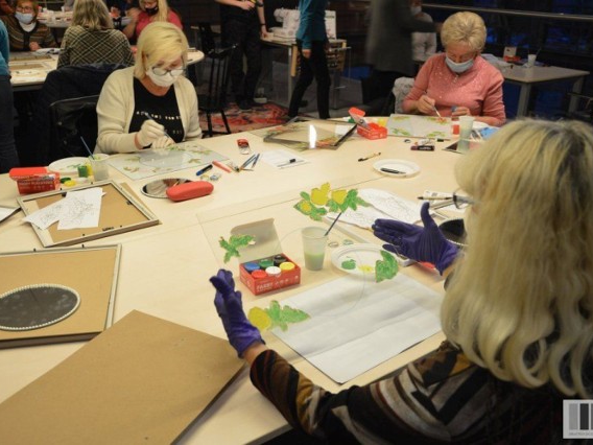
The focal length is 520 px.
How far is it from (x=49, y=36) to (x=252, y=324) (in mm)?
4454

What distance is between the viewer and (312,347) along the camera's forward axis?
1.06 metres

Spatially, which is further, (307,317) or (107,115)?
(107,115)

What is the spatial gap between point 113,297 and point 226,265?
29 cm

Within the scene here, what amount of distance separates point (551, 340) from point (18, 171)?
1699mm

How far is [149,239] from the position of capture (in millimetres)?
1473

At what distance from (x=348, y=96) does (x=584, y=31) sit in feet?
8.02

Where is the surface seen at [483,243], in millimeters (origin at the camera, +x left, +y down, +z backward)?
(-277, 32, -770)

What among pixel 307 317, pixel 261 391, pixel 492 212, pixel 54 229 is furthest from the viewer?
pixel 54 229

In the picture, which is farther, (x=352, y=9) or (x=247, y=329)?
(x=352, y=9)

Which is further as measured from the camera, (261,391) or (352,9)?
(352,9)

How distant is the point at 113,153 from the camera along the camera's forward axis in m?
2.18

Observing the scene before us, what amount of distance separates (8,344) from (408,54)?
2800 millimetres

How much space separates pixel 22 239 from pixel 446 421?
1.25 meters

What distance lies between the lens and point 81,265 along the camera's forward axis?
4.33 ft

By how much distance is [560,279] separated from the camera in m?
0.73

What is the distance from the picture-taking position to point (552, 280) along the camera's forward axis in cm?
73

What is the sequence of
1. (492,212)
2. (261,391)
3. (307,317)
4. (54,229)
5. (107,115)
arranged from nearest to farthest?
(492,212) < (261,391) < (307,317) < (54,229) < (107,115)

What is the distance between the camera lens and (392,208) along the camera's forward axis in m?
1.67

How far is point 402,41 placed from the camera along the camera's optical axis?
3.16 m

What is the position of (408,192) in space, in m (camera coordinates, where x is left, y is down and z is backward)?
(-0.39, -0.10, -1.82)

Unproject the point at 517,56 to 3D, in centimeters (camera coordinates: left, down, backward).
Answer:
(-196, -147, -463)

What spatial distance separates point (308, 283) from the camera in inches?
50.5
